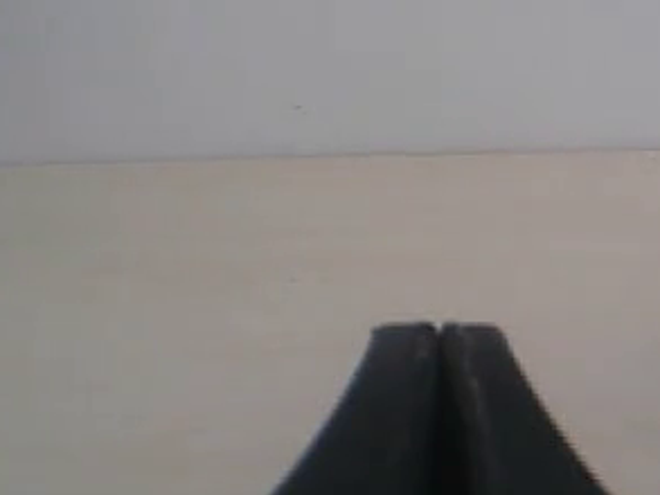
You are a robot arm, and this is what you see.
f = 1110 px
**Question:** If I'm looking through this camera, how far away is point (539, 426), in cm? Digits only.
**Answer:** 9.5

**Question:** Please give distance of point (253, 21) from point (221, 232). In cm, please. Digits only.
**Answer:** 13.4

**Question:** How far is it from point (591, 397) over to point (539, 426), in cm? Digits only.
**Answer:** 40.6

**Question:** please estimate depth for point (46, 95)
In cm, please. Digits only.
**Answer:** 69.2

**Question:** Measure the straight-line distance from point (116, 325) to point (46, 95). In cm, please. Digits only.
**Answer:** 20.2

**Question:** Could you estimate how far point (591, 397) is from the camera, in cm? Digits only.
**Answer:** 48.6

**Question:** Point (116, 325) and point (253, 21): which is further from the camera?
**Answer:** point (253, 21)

